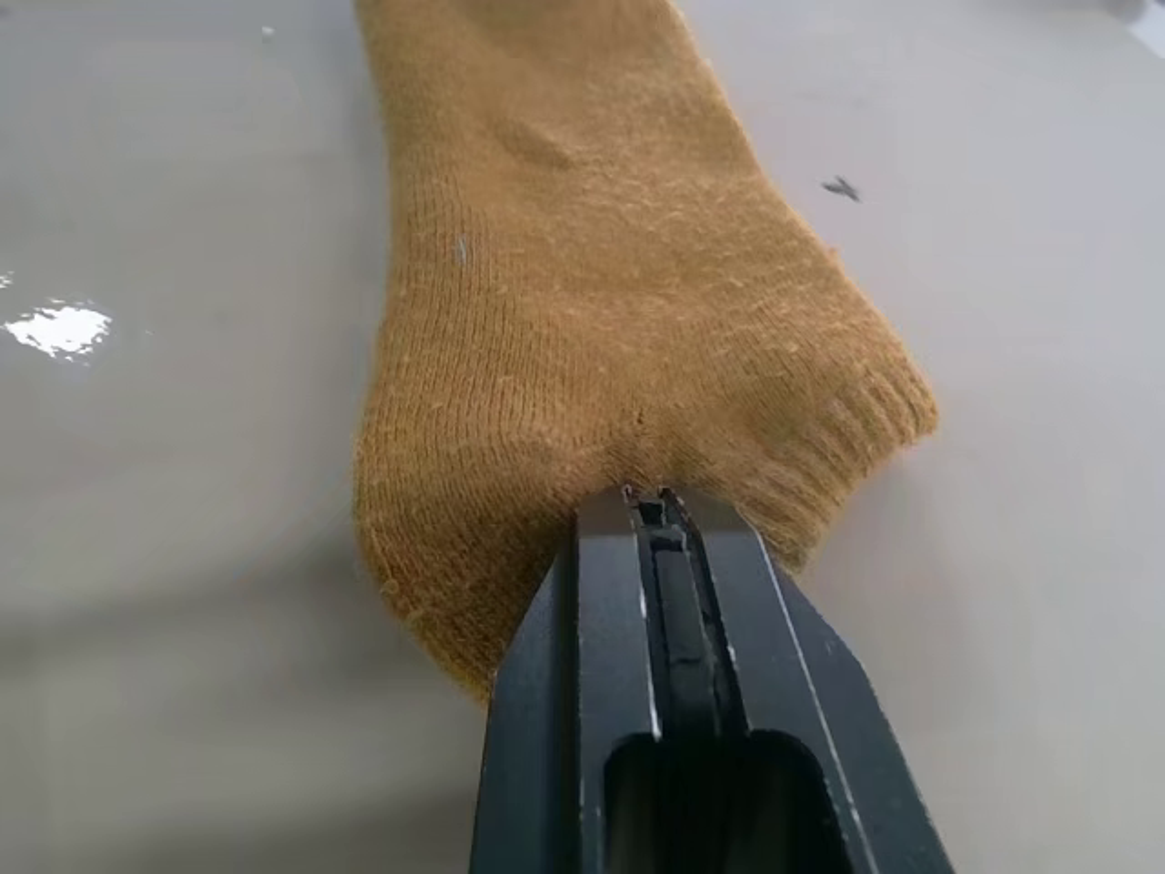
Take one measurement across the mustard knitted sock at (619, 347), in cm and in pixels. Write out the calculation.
Actual size ≈ 8.2 cm
Endpoints: (377, 347), (900, 347)
Size in pixels = 900 - 377 = 523 px
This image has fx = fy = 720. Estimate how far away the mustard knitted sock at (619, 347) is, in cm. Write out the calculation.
Distance from the camera = focal length × actual size / size in pixels = 720 × 8.2 / 523 = 11.3 cm
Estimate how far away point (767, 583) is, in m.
0.070
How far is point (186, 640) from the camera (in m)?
0.091
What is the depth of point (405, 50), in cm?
14.6
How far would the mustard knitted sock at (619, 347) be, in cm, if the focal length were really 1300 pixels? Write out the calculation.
Distance from the camera = focal length × actual size / size in pixels = 1300 × 8.2 / 523 = 20.4 cm
